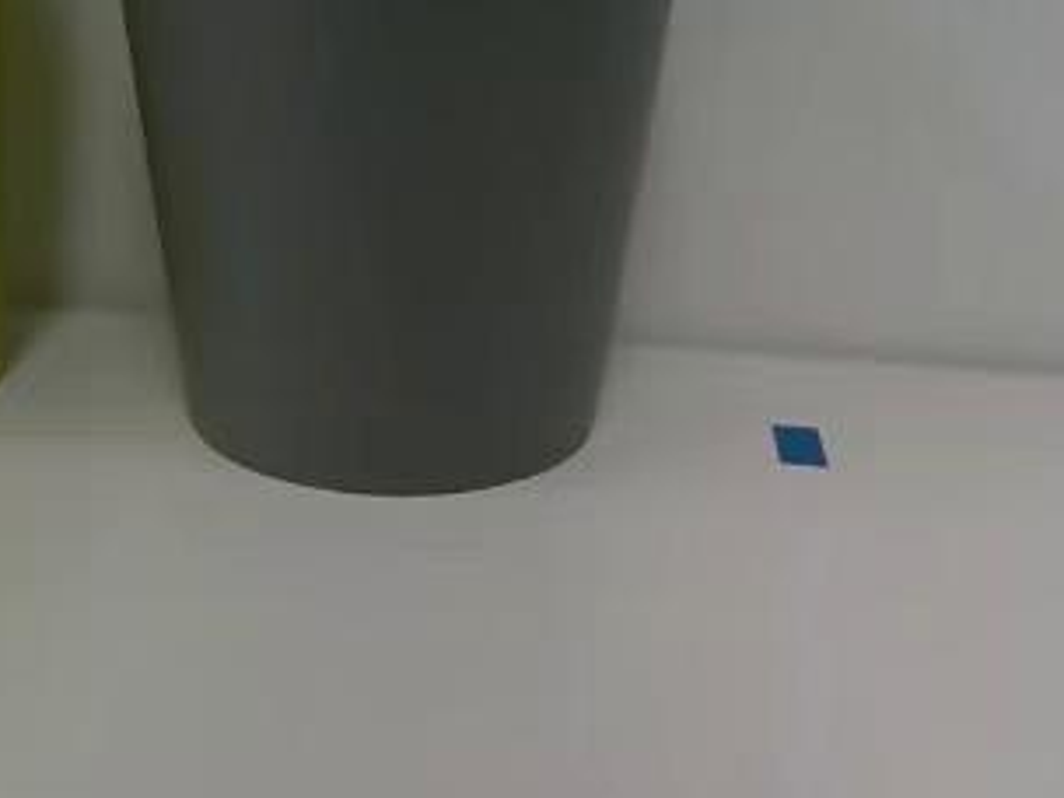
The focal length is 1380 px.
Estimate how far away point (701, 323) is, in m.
0.635
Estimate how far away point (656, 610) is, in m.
0.421
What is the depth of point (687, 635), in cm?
41.0
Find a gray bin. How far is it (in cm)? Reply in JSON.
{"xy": [400, 113], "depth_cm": 40.4}
